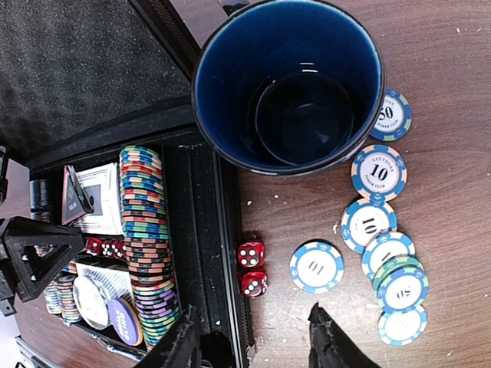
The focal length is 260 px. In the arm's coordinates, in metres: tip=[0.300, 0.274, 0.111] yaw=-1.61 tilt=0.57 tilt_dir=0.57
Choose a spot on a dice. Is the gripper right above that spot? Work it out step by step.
Dice: at (251, 252)
Going straight down, the gripper lands at: (298, 261)
Error right in the picture ~ -0.031 m
Error up in the picture ~ 0.009 m
Picture right, in the arm's axes = (cos(yaw), sin(yaw)) = (cos(-1.61), sin(-1.61)) = (-0.039, -0.999)
Picture up, in the arm's axes = (-sin(yaw), cos(yaw)) = (0.999, -0.039)
Move = error right * picture right + error up * picture up = -0.031 * (-0.039, -0.999) + 0.009 * (0.999, -0.039) = (0.010, 0.031) m
Goal = tip + move = (0.300, 0.274) + (0.010, 0.031) = (0.310, 0.305) m
Distance to move = sqrt(0.010**2 + 0.031**2) = 0.033 m
Lined up (within 0.02 m)? 0.033 >= 0.02, so no
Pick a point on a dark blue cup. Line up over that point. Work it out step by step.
Dark blue cup: at (288, 80)
Going straight down, the gripper lands at: (298, 261)
Error right in the picture ~ 0.000 m
Error up in the picture ~ 0.130 m
Picture right, in the arm's axes = (cos(yaw), sin(yaw)) = (cos(-1.61), sin(-1.61)) = (-0.039, -0.999)
Picture up, in the arm's axes = (-sin(yaw), cos(yaw)) = (0.999, -0.039)
Move = error right * picture right + error up * picture up = 0.000 * (-0.039, -0.999) + 0.130 * (0.999, -0.039) = (0.130, -0.005) m
Goal = tip + move = (0.300, 0.274) + (0.130, -0.005) = (0.430, 0.269) m
Distance to move = sqrt(0.130**2 + (-0.005)**2) = 0.130 m
Lined up before the move (within 0.02 m)? 0.130 >= 0.02, so no
